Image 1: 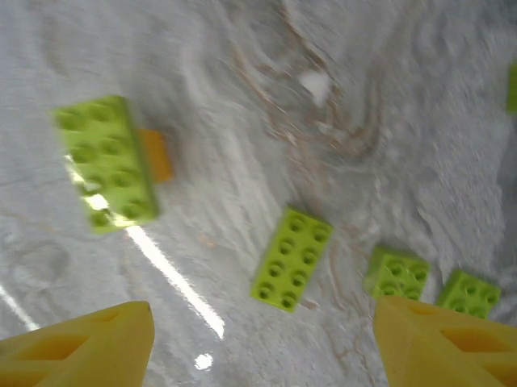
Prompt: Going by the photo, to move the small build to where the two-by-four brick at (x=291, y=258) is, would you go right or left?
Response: right

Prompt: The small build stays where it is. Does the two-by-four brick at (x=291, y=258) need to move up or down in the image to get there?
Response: up

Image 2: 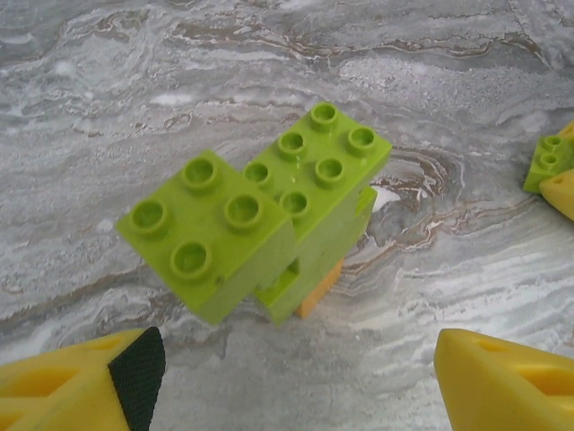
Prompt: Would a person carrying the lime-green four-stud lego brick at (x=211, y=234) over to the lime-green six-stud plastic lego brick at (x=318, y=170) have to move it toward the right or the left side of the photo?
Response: right

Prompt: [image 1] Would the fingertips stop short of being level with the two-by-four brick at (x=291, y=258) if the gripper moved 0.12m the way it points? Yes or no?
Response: No

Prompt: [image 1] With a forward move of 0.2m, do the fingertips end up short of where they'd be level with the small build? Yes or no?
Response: No

